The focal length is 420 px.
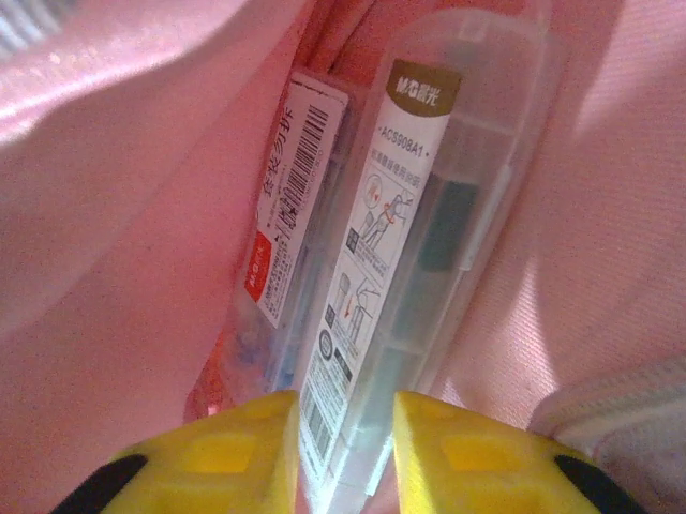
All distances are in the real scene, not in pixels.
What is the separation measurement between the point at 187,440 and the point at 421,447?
3.8 cm

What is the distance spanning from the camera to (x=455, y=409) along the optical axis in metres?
0.08

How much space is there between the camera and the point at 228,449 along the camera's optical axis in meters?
0.07

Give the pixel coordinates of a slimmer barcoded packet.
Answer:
[291,213]

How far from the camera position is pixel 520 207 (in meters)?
0.09

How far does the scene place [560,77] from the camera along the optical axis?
3.04 inches

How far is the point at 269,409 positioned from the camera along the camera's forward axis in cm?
8.0

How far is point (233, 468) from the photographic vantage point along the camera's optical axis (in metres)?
0.07

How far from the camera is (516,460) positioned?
0.210 feet

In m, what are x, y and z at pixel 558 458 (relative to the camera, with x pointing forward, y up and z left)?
(0.063, -0.031, -0.032)

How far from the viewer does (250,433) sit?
2.80 inches

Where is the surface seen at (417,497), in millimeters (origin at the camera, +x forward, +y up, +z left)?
(67, -40, -11)

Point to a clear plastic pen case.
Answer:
[429, 267]

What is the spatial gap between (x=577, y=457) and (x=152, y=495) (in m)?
0.06

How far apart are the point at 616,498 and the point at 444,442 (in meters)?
0.02

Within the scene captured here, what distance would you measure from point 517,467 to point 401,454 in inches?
1.01
